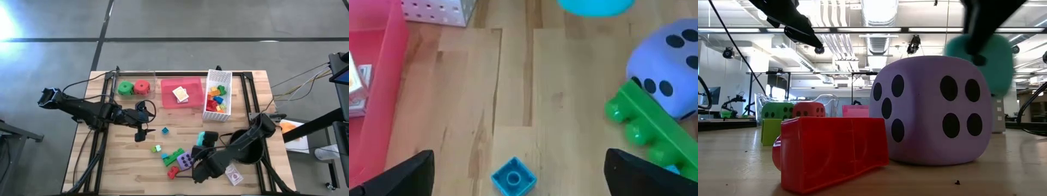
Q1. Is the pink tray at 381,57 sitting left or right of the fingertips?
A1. Left.

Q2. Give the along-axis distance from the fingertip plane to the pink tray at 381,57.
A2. 20.1 cm.

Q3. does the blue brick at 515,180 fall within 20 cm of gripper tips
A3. Yes.

